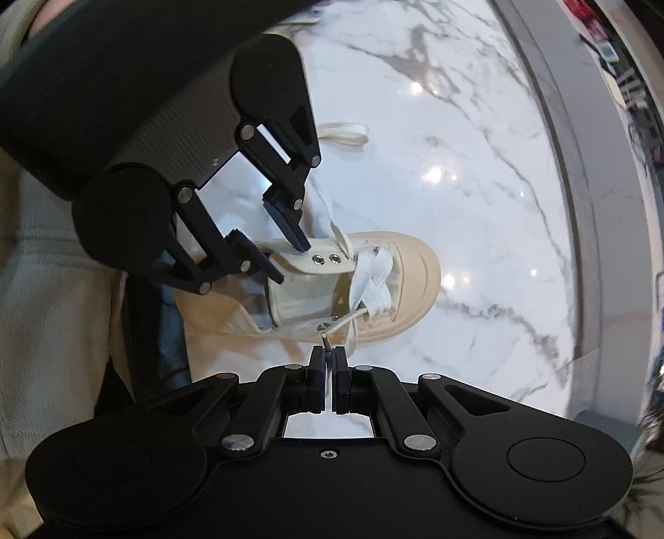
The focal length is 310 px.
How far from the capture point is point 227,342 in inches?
11.42

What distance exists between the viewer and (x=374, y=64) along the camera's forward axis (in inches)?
13.39

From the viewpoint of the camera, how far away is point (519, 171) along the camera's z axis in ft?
1.283

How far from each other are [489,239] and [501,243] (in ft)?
0.075

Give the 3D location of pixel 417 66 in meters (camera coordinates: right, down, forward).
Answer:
(0.126, -0.305, 0.357)

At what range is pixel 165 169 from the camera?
0.103 m

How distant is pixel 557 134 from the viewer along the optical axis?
1.014m

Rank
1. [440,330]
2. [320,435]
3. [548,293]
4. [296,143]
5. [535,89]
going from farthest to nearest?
[535,89]
[548,293]
[440,330]
[320,435]
[296,143]

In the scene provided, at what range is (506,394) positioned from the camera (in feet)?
1.220

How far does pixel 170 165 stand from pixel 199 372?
9.30 inches

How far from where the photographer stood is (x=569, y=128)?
1036 millimetres

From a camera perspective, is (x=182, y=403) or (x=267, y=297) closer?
(x=182, y=403)

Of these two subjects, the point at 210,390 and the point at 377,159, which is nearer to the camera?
the point at 210,390

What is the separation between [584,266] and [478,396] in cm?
141.6

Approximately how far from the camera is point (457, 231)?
35.6cm

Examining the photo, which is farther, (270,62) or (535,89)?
(535,89)

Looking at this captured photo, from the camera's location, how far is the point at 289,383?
104mm

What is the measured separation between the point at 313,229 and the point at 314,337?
0.423 feet

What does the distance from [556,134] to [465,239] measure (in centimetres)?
124.1

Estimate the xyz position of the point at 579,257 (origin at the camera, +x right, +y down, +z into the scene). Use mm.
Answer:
(1057, -91, 1002)

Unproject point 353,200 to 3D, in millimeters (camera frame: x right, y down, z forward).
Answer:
(25, -84, 325)

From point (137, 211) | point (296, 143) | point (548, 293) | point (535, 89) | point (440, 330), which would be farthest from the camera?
point (535, 89)

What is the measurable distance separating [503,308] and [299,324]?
293 millimetres
